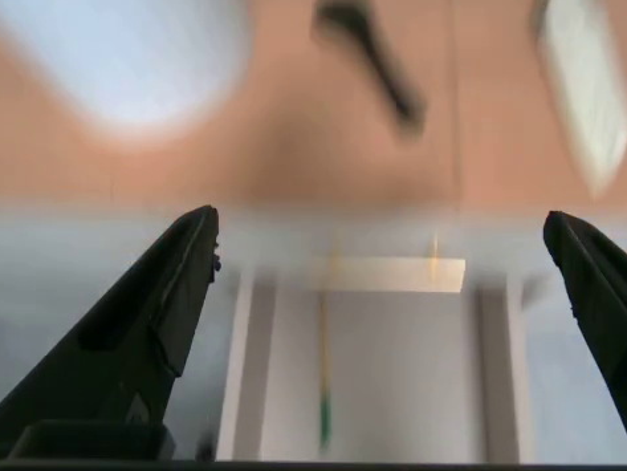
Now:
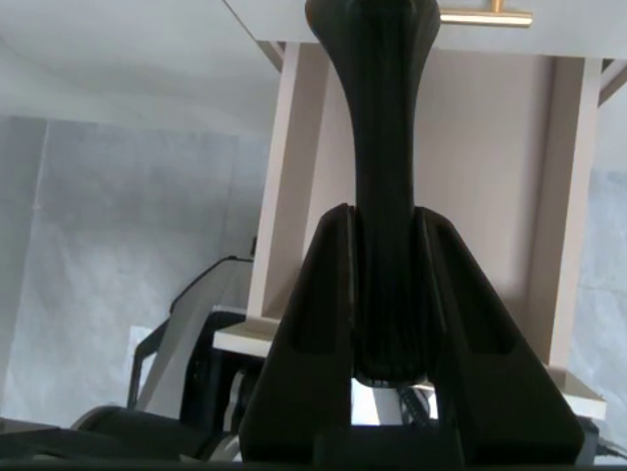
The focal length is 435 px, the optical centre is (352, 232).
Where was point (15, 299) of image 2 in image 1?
out of view
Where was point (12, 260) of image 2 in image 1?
out of view
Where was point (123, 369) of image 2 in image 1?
out of view
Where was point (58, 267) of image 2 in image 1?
out of view
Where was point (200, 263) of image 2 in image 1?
out of view
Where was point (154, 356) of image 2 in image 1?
out of view
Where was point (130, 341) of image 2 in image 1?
out of view
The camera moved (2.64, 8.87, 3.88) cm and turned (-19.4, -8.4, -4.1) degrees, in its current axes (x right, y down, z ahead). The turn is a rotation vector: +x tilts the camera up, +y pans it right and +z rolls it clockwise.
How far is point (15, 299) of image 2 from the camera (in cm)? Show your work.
In image 1: out of view, so can't triangulate
Estimated depth ~ 107.4 cm
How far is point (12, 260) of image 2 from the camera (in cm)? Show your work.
In image 1: out of view, so can't triangulate
Estimated depth ~ 105.5 cm
